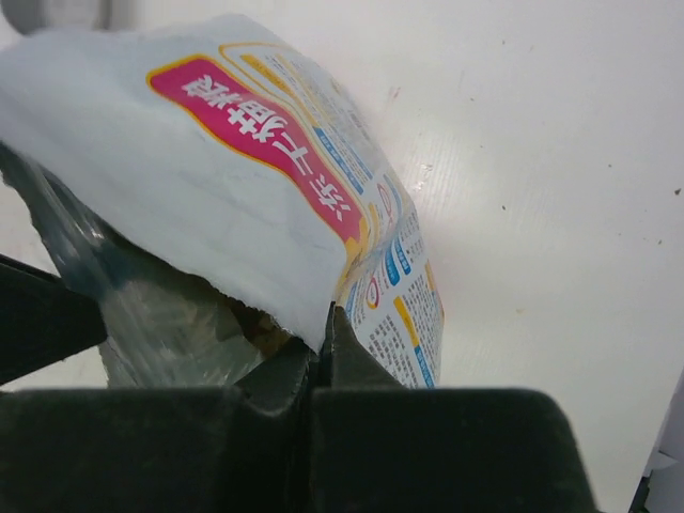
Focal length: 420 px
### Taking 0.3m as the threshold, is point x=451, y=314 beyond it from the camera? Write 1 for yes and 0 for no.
1

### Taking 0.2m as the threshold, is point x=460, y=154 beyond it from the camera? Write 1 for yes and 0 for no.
1

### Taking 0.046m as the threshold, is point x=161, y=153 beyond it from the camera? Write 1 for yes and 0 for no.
1

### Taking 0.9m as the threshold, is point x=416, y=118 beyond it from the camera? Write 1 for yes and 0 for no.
0

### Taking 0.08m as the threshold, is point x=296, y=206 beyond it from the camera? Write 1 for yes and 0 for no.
1

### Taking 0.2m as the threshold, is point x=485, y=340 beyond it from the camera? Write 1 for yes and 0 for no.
1

